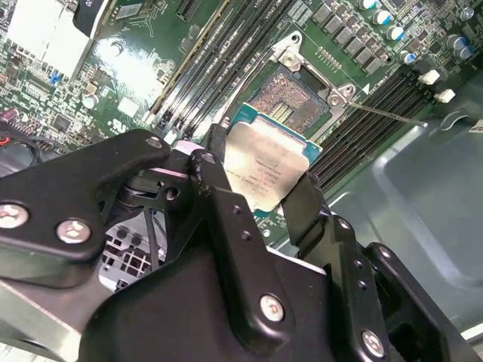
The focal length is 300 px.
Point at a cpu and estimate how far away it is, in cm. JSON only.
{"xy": [268, 167], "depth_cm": 14.5}
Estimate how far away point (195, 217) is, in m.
0.09
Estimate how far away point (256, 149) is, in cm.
14.0
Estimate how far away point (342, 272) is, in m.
0.09
